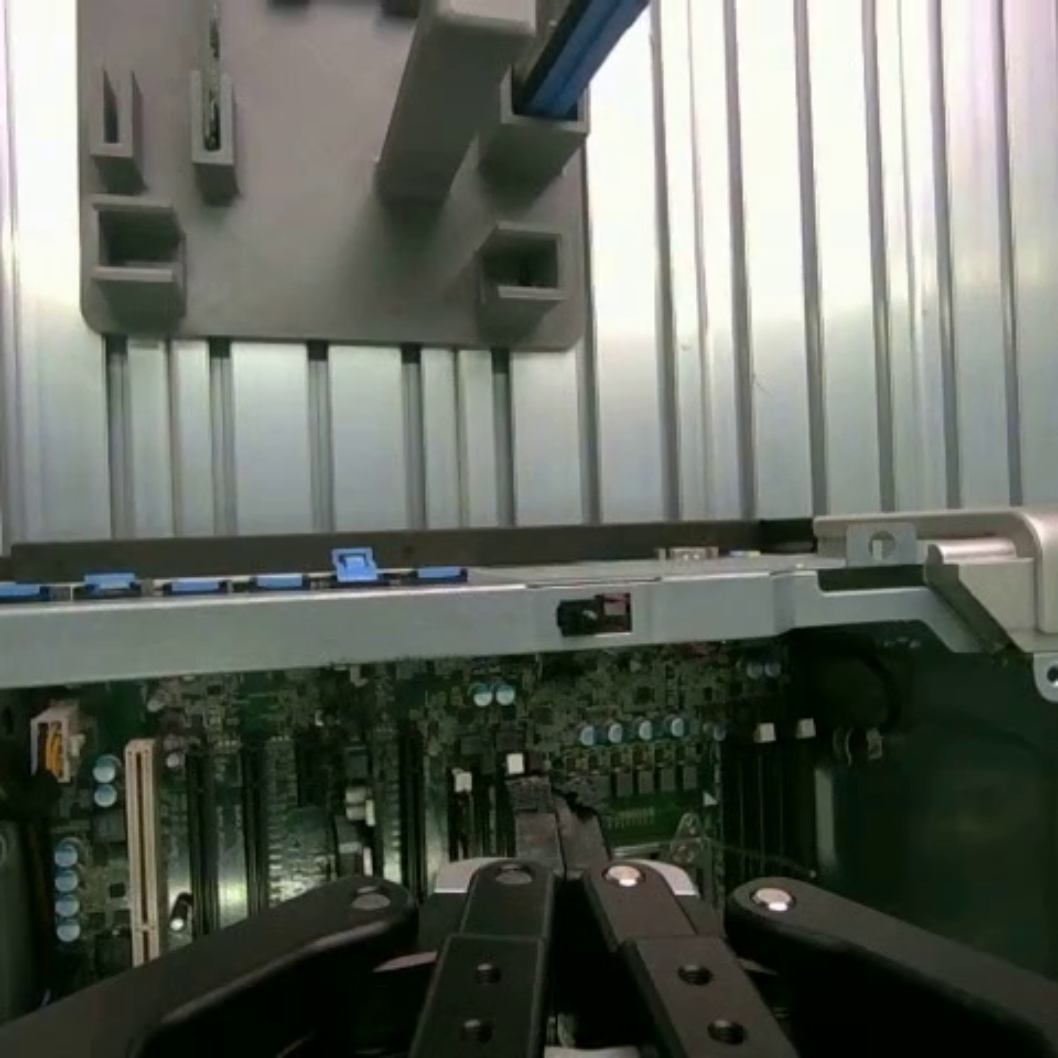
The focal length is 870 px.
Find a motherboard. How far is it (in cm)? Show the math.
Location: (217, 794)
Edges: (51, 841), (790, 765)
Size in the image = sqrt((790 - 51)^2 + (841 - 765)^2) = 743 px
Physical size: about 31.1 cm
Distance from the camera = focal length * physical size / size in the image = 870 * 31.1 / 743 = 36.4 cm
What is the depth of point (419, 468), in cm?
38.2
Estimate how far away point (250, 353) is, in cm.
36.3
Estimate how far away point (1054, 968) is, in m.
0.269
